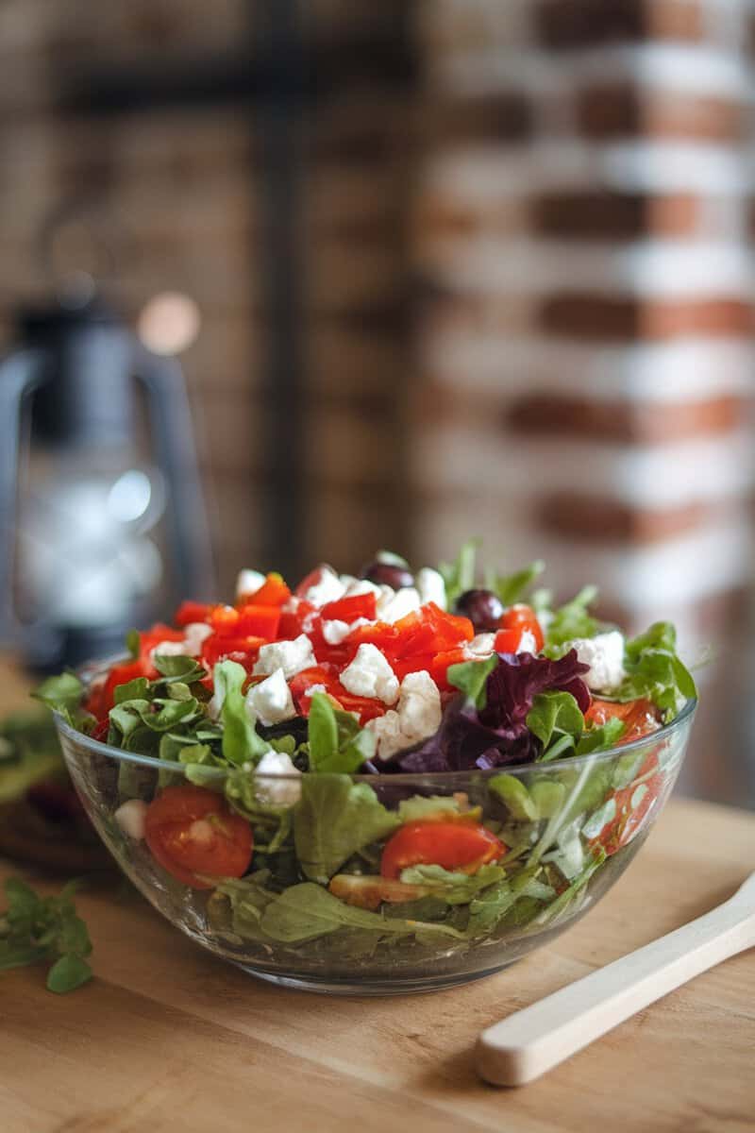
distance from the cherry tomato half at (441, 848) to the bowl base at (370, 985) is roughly 0.080 m
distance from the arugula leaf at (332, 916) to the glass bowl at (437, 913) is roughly 0.036 m
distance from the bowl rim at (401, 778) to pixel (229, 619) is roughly 0.138 m
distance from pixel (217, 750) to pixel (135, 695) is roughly 0.044 m
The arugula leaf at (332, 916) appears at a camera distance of 0.654 m.
